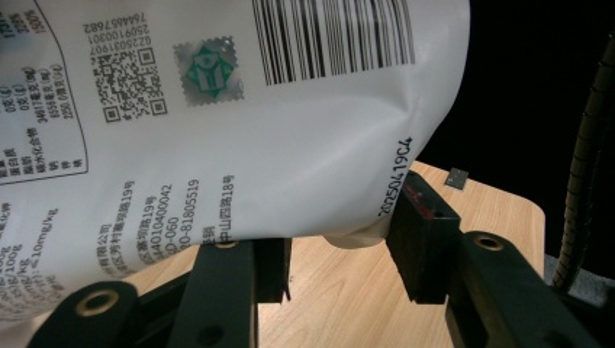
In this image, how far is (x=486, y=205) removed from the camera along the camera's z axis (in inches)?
13.14

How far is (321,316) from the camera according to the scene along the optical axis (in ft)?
0.69

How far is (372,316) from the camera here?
0.703 feet

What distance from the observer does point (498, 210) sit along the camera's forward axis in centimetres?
32.7

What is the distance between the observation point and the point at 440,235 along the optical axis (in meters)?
0.07

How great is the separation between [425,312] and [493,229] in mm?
134

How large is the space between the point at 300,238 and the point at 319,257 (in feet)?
0.09

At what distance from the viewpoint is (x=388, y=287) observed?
0.23 metres

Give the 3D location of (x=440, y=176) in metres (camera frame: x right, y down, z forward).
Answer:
(0.158, 0.002, 0.376)

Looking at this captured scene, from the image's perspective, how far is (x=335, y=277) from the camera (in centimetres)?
24.0

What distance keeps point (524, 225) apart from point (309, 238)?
21.8cm

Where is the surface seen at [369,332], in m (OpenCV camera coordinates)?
(0.040, 0.103, 0.204)

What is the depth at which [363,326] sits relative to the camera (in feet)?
0.68

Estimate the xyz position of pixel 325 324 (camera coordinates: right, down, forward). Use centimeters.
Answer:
(1.2, 9.9, 20.7)

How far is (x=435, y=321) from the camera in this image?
21.5 centimetres
